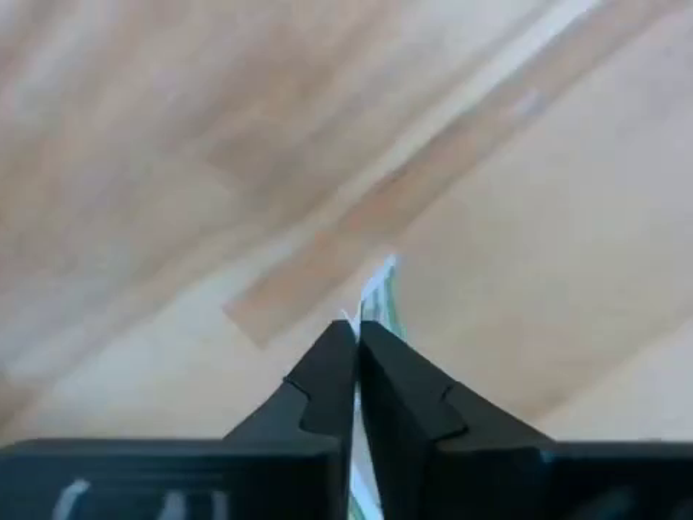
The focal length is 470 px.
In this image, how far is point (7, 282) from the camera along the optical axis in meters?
0.120

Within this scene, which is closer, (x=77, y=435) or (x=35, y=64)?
(x=35, y=64)

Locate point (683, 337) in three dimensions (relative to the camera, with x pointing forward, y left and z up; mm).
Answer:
(147, -102, -23)

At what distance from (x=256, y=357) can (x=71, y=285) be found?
54 millimetres

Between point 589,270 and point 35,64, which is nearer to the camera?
point 35,64

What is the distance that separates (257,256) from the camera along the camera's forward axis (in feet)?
0.409

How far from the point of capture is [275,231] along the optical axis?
0.404 feet

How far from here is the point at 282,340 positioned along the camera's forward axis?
13.3 centimetres

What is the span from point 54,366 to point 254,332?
0.059 m

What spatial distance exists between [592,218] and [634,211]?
1.2 centimetres

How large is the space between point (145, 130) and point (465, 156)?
0.081m

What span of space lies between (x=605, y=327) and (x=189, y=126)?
13.0 centimetres

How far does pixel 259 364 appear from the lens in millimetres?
135

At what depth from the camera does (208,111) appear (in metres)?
0.112

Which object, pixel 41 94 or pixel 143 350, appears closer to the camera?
pixel 41 94

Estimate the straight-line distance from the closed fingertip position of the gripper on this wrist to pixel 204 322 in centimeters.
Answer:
4.7

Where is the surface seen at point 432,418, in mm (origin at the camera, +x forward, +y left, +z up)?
(64, -11, -21)

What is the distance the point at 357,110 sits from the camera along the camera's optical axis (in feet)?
0.380

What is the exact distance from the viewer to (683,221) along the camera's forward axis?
0.441ft

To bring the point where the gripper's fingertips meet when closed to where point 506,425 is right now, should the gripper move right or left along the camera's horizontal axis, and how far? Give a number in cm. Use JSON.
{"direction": "right", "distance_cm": 1.8}

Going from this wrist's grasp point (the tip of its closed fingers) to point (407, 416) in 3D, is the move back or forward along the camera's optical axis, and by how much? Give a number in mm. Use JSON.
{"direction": "back", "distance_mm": 42}

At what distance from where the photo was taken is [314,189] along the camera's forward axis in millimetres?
121

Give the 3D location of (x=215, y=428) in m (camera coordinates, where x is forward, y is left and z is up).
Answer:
(0.140, 0.040, -0.051)

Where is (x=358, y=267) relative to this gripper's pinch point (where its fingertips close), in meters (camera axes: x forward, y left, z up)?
(0.019, 0.000, 0.018)

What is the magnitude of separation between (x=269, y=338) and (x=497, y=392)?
0.072 meters
